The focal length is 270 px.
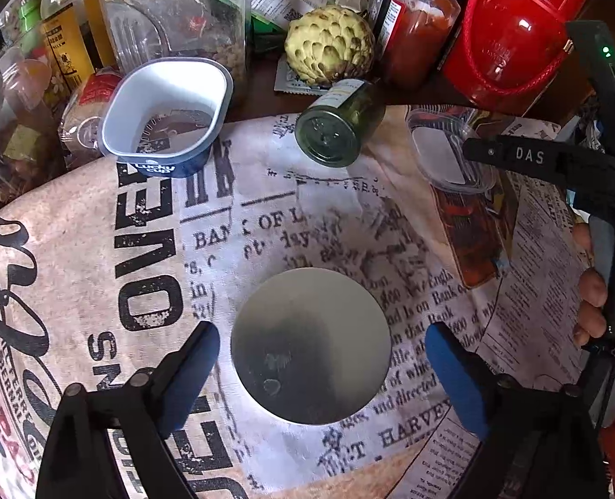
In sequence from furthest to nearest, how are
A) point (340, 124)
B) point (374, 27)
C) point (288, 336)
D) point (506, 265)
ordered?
1. point (374, 27)
2. point (506, 265)
3. point (340, 124)
4. point (288, 336)

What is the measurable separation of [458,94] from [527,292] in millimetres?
179

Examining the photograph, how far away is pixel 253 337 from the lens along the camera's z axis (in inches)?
4.11

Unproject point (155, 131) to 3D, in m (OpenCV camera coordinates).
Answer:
(-0.097, -0.074, 0.139)

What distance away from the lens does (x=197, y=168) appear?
0.144m

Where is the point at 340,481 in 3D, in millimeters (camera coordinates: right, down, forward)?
(15, 117, 97)

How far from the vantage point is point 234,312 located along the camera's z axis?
12.5cm

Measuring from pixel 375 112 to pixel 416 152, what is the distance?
0.047 metres

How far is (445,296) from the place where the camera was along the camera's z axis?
0.139m

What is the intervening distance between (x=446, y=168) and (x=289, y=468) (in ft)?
0.694

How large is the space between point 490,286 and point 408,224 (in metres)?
0.071

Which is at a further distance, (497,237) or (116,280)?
(497,237)

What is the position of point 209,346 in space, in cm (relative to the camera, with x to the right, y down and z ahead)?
(-4.0, 3.9, 9.9)

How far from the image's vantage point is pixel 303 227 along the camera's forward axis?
0.473 ft

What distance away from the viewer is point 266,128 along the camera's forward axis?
6.29 inches

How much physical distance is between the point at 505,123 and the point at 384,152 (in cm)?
13.7

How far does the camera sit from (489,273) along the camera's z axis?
14.7 centimetres

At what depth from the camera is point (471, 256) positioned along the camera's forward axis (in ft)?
0.492

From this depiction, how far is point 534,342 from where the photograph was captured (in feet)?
0.435

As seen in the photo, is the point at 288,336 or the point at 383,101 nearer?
the point at 288,336

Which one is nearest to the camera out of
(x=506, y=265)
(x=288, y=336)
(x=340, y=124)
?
(x=288, y=336)

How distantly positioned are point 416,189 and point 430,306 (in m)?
0.075
